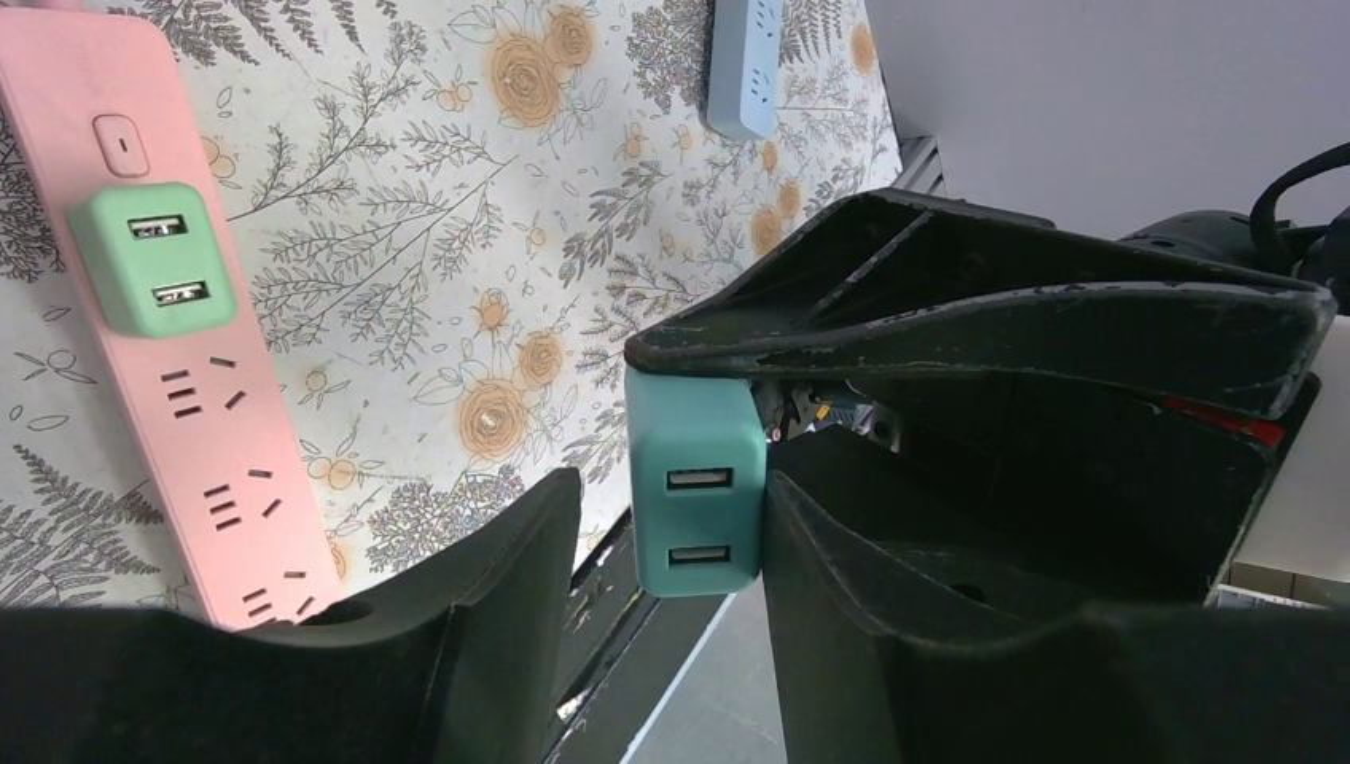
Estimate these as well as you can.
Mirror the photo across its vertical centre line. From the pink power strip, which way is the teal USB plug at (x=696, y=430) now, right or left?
Left.
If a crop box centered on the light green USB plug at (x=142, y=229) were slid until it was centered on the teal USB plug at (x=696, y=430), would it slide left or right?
Right.
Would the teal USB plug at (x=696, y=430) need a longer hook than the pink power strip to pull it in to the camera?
No.
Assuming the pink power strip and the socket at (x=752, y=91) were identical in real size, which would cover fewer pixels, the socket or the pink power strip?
The socket.
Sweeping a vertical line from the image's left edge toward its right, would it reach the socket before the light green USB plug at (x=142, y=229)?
No.
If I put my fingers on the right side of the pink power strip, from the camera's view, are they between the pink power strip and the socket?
Yes.
